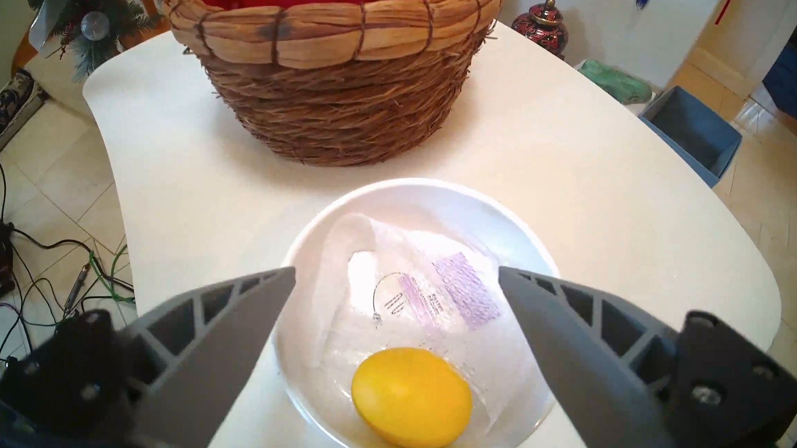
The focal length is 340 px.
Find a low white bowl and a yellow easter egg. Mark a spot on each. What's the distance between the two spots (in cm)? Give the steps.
Low white bowl: pixel (306, 238), depth ≈ 16.6 cm
Yellow easter egg: pixel (410, 395), depth ≈ 12.6 cm
Gap across the image ≈ 7.6 cm
Depth gap = 16.6 - 12.6 = 4.0 cm
Total distance = √(gap across the image² + depth gap²) = √(7.6² + 4.0²) = 8.6 cm
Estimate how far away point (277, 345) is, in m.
0.134
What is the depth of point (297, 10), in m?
0.157
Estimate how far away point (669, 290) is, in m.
0.207
